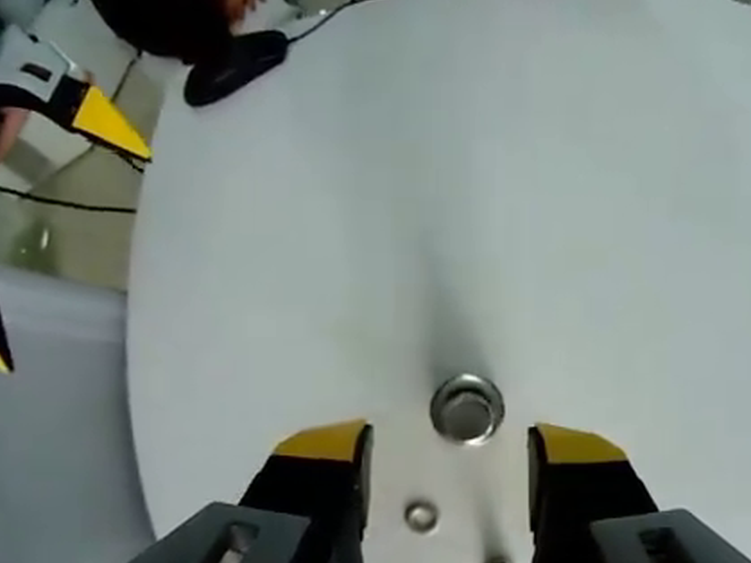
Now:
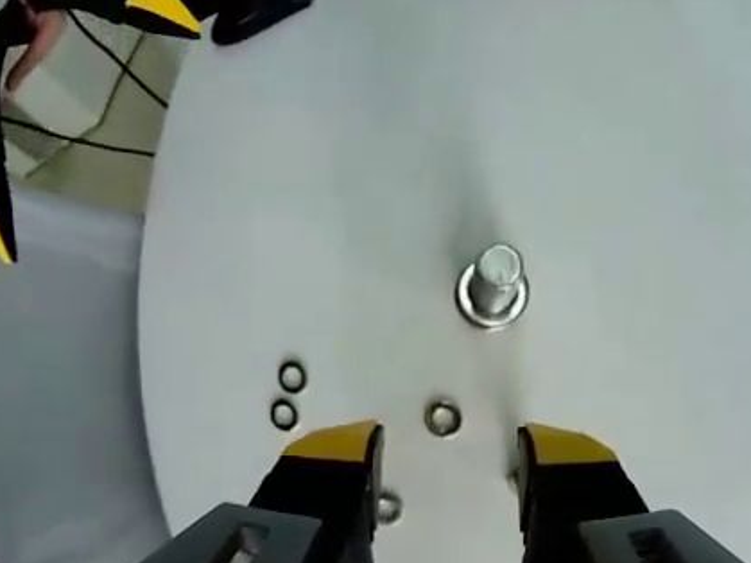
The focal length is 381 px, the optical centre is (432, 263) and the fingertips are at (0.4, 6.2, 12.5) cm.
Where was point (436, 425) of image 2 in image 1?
[415, 521]
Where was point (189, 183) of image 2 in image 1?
[167, 263]
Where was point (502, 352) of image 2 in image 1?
[478, 462]
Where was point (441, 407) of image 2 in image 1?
[420, 507]
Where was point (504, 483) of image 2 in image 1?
out of view
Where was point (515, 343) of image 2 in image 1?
[491, 450]
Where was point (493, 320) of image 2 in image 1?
[468, 436]
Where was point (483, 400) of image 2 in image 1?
[460, 501]
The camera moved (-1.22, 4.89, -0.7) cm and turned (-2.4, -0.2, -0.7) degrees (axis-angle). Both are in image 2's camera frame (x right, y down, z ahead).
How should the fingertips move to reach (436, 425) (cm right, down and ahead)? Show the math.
In image 1: (415, 521)
Lens distortion: too large to triangulate
Depth by eye: about 18.6 cm
Right of the camera: about 0.2 cm
Down from the camera: about 8.4 cm
Offset = (right, down, depth) - fingertips = (0.2, 8.4, 18.6) - (0.4, 6.2, 12.5) = (-0.2, 2.2, 6.1) cm
Between the fingers? no
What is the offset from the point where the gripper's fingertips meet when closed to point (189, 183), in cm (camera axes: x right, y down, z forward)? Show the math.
In image 1: (167, 263)
Lens distortion: too large to triangulate
Depth by eye: about 24.8 cm
Right of the camera: about -19.0 cm
Down from the camera: about -6.2 cm
Offset = (right, down, depth) - fingertips = (-19.0, -6.2, 24.8) - (0.4, 6.2, 12.5) = (-19.4, -12.4, 12.3) cm
Between the fingers? no
